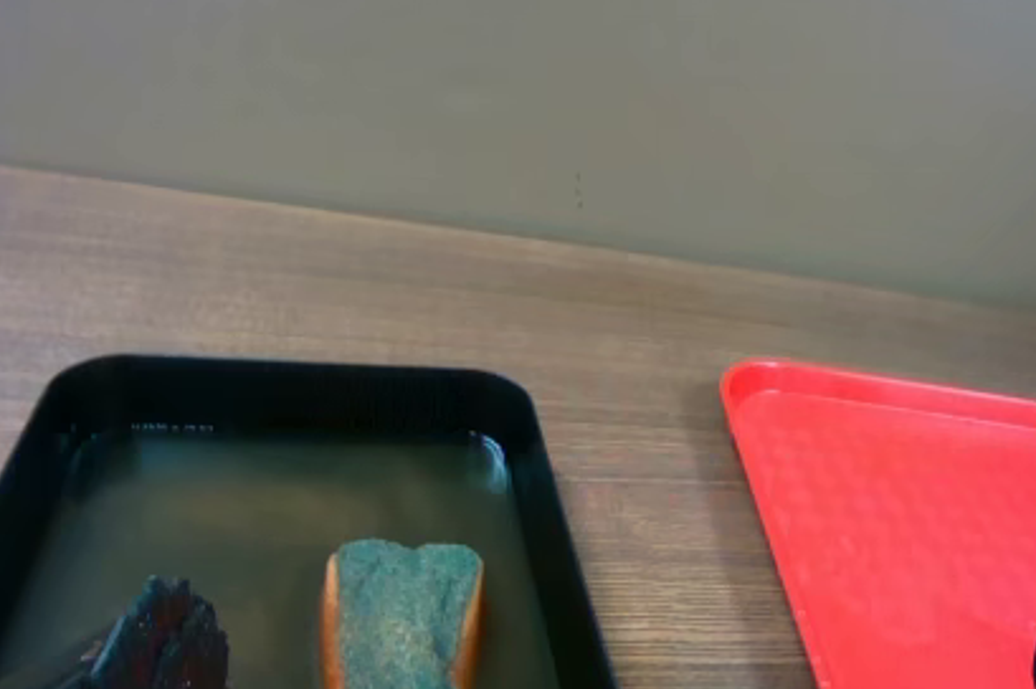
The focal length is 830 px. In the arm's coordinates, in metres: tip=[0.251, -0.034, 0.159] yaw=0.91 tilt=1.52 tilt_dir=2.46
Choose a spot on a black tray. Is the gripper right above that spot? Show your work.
Black tray: pixel (198, 469)
Spot straight below the gripper: below the picture
Offset right in the picture: about -0.137 m
Offset up in the picture: about 0.194 m
Picture right, in the arm's axes = (cos(yaw), sin(yaw)) = (cos(0.91), sin(0.91)) = (0.614, 0.790)
Picture up, in the arm's axes = (-sin(yaw), cos(yaw)) = (-0.790, 0.614)
Move = offset right * picture right + offset up * picture up = -0.137 * (0.614, 0.790) + 0.194 * (-0.790, 0.614) = (-0.237, 0.011) m
New position = tip + move = (0.251, -0.034) + (-0.237, 0.011) = (0.014, -0.023) m
Distance to move = sqrt((-0.237)^2 + 0.011^2) = 0.237 m
Lined up (within 0.02 m)? 0.237 >= 0.02, so no
